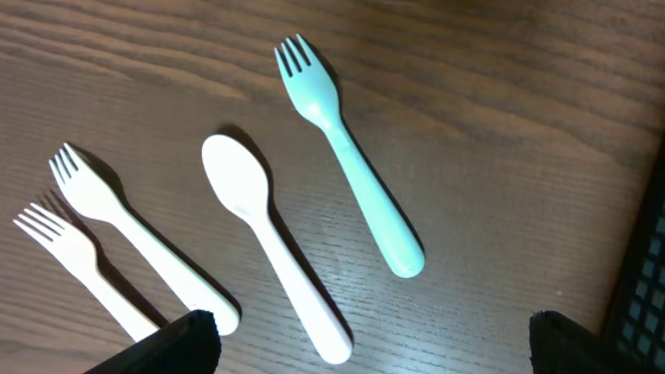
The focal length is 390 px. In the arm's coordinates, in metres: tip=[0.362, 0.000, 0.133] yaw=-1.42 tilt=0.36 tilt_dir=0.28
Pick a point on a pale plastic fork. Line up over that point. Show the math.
Pale plastic fork: at (308, 81)
Going straight down, the gripper lands at: (377, 230)
Error right in the picture ≈ -0.041 m
Error up in the picture ≈ 0.086 m
Picture right, in the arm's axes = (cos(yaw), sin(yaw)) = (cos(-1.42), sin(-1.42)) = (0.150, -0.989)
Picture up, in the arm's axes = (-sin(yaw), cos(yaw)) = (0.989, 0.150)
Move = error right × picture right + error up × picture up = -0.041 × (0.150, -0.989) + 0.086 × (0.989, 0.150) = (0.079, 0.053) m
New position = tip + move = (0.362, 0.000) + (0.079, 0.053) = (0.441, 0.053) m
Distance to move = √(0.079² + 0.053²) = 0.095 m
Lined up already (within 0.02 m)? 0.095 ≥ 0.02, so no
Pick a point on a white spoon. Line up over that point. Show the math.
White spoon: at (234, 169)
Going straight down, the gripper lands at: (377, 230)
Error right in the picture ≈ -0.086 m
Error up in the picture ≈ 0.035 m
Picture right, in the arm's axes = (cos(yaw), sin(yaw)) = (cos(-1.42), sin(-1.42)) = (0.150, -0.989)
Picture up, in the arm's axes = (-sin(yaw), cos(yaw)) = (0.989, 0.150)
Move = error right × picture right + error up × picture up = -0.086 × (0.150, -0.989) + 0.035 × (0.989, 0.150) = (0.022, 0.090) m
New position = tip + move = (0.362, 0.000) + (0.022, 0.090) = (0.384, 0.090) m
Distance to move = √(0.022² + 0.090²) = 0.093 m
Lined up already (within 0.02 m)? 0.093 ≥ 0.02, so no
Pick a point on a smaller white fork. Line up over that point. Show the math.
Smaller white fork: at (57, 235)
Going straight down, the gripper lands at: (377, 230)
Error right in the picture ≈ -0.208 m
Error up in the picture ≈ -0.009 m
Picture right, in the arm's axes = (cos(yaw), sin(yaw)) = (cos(-1.42), sin(-1.42)) = (0.150, -0.989)
Picture up, in the arm's axes = (-sin(yaw), cos(yaw)) = (0.989, 0.150)
Move = error right × picture right + error up × picture up = -0.208 × (0.150, -0.989) + (-0.009) × (0.989, 0.150) = (-0.040, 0.204) m
New position = tip + move = (0.362, 0.000) + (-0.040, 0.204) = (0.322, 0.204) m
Distance to move = √((-0.040)² + 0.204²) = 0.208 m
Lined up already (within 0.02 m)? 0.208 ≥ 0.02, so no
